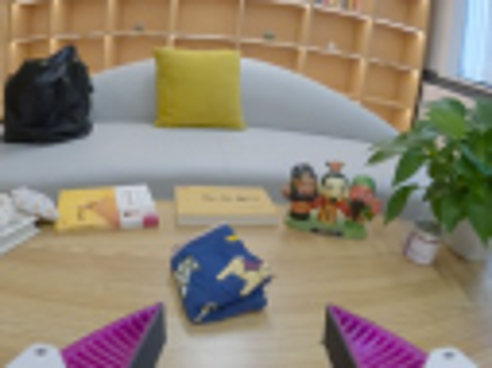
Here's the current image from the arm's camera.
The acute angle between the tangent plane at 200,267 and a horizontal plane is 15°.
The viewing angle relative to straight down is 66°.
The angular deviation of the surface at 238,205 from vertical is 88°.
